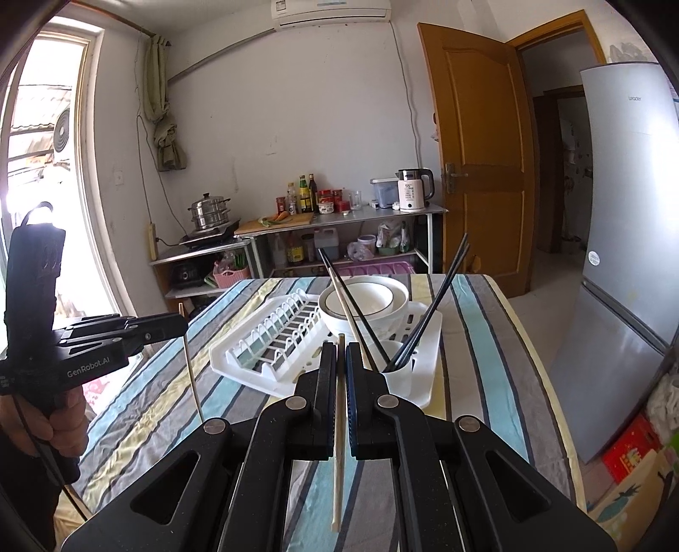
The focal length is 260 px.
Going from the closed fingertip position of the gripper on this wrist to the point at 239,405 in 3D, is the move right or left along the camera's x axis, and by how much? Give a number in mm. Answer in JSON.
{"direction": "left", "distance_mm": 148}

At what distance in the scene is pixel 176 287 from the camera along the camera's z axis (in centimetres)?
156.4

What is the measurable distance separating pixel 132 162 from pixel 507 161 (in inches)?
94.13

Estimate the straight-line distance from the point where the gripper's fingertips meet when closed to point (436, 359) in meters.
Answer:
0.286

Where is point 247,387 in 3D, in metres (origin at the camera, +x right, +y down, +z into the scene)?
(-0.145, 0.165, 0.379)

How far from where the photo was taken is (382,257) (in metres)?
1.737

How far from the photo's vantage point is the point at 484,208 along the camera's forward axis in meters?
1.426

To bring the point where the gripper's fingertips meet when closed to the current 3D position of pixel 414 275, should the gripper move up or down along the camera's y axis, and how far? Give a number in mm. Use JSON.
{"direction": "up", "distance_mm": 61}

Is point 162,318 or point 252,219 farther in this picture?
point 252,219

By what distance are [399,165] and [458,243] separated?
66.9 centimetres

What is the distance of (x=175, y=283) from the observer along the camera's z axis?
156.8cm

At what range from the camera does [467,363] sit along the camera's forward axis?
0.364 m

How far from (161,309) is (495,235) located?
2286mm

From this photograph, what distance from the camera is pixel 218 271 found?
4.820ft

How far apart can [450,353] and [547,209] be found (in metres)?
3.019

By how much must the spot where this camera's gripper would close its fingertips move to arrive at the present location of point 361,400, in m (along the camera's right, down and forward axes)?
(0.007, 0.001, -0.049)

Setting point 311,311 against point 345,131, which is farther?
point 345,131

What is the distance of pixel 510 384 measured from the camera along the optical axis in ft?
0.993

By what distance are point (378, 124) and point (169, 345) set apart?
68.52 inches

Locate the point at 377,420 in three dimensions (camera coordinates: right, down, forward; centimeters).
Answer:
(1.2, 4.2, 7.3)

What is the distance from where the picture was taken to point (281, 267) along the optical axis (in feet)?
5.700

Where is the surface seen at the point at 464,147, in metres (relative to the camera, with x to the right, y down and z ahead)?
(0.757, -0.814, 1.268)

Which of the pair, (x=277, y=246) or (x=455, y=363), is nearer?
(x=455, y=363)

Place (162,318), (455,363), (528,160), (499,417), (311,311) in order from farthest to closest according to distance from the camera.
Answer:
(528,160), (311,311), (455,363), (499,417), (162,318)

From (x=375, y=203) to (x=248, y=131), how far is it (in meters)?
1.032

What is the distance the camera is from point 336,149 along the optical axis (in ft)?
5.258

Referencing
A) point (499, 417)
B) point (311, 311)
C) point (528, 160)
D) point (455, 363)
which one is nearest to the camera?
point (499, 417)
